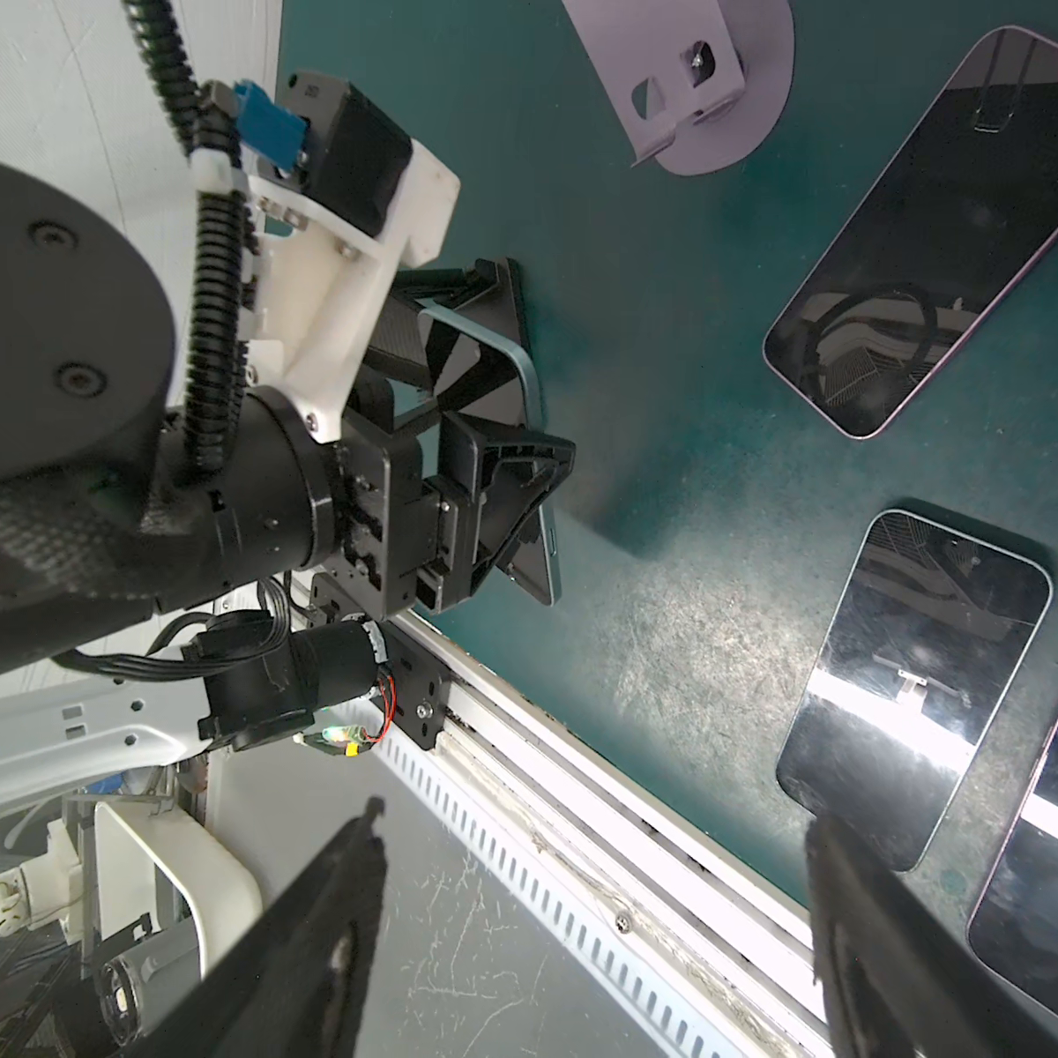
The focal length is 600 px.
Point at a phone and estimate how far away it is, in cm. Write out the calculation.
Position in the image: (1036, 122)
Edges: (886, 168), (1018, 280)
Span in the image = √((1018 − 886)² + (280 − 168)²) = 173 px
Actual span ≈ 7.1 cm
Distance = focal length × actual span ÷ span in the image = 600 × 7.1 ÷ 173 = 24.6 cm
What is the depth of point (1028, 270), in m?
0.231
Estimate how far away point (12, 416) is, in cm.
8.9
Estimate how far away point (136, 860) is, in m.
0.837
